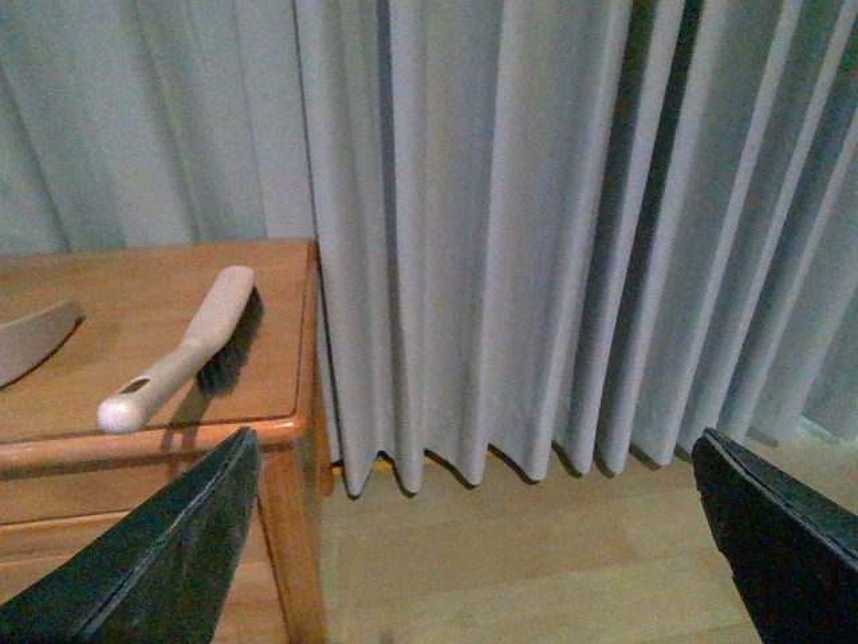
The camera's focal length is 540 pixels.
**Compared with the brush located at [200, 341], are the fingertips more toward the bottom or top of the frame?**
Bottom.

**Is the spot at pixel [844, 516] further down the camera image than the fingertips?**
Yes.

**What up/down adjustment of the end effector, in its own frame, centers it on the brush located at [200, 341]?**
Down by 0.139 meters.

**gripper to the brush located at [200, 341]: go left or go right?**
Left.

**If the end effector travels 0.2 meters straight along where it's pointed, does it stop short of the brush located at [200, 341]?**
yes

